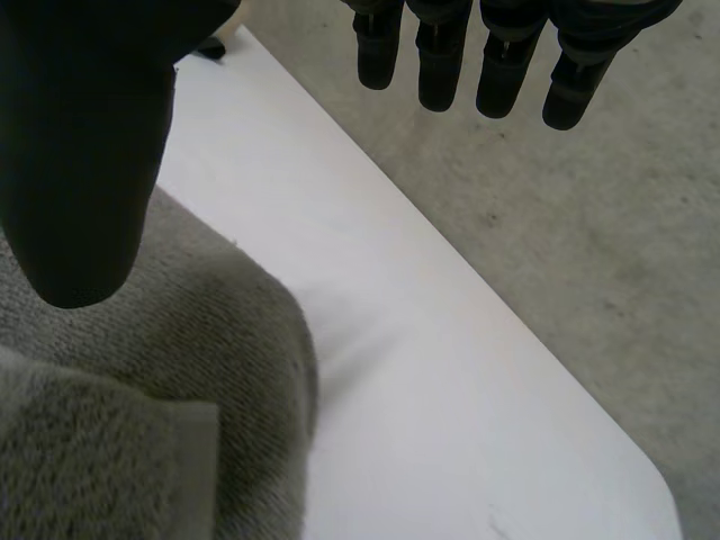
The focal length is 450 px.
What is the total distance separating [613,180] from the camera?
1.906 ft

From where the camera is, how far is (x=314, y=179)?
0.54 metres

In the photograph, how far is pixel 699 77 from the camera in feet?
1.70

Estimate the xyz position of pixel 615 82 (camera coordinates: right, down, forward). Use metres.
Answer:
(0.329, -0.233, 0.557)

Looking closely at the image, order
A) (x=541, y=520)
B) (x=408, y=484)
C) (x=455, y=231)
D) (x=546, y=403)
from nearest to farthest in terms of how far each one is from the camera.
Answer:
(x=408, y=484), (x=541, y=520), (x=546, y=403), (x=455, y=231)

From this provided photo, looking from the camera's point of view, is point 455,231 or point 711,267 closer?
point 711,267

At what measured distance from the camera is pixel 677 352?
587mm

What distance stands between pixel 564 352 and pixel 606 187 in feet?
0.81

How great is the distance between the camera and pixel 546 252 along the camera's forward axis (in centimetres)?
64.0

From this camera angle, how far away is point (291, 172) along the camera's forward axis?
0.51 meters

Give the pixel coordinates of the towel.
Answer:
(135,381)

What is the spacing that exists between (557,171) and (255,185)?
417 millimetres

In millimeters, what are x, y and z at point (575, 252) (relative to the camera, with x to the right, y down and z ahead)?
(309, -20, 622)

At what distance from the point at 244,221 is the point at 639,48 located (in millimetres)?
522

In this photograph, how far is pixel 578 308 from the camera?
63.5cm

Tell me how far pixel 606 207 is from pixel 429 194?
251mm

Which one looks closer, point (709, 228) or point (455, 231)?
point (709, 228)

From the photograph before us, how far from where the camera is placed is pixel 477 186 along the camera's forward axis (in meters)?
0.67
